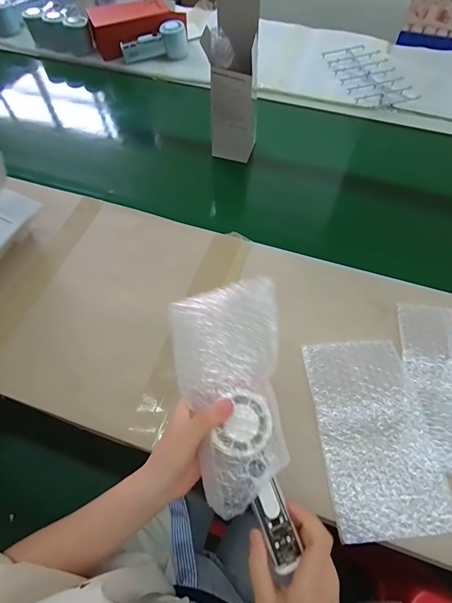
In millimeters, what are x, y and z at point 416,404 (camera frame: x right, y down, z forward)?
(221, 120, 390)

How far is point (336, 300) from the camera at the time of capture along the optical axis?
1.637ft

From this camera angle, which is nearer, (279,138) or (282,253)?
(282,253)

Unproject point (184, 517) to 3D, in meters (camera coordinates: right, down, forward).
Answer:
(-0.063, 0.329, 0.512)

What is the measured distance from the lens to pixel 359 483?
1.190 feet

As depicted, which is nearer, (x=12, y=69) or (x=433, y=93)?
(x=433, y=93)

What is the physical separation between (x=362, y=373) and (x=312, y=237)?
0.536 meters

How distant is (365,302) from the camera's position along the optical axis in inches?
19.27

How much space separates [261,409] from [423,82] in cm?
85.7

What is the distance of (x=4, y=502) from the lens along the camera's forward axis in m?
1.059

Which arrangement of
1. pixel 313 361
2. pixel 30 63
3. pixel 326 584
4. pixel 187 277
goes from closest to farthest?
pixel 326 584, pixel 313 361, pixel 187 277, pixel 30 63

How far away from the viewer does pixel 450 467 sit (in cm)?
36.5

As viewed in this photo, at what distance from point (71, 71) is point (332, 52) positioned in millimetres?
688

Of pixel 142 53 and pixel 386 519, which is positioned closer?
pixel 386 519

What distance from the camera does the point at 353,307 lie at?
0.492 m

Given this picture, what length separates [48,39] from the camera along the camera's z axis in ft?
2.772

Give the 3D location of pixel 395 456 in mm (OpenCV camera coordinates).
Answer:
(189, 173, 374)

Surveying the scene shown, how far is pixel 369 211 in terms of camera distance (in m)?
0.858

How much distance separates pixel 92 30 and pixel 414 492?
1092 mm

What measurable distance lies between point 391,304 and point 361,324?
51 millimetres

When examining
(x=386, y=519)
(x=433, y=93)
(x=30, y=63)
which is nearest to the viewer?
(x=386, y=519)

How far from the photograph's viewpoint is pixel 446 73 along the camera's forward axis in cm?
77.1

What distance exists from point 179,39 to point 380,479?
98.1 cm
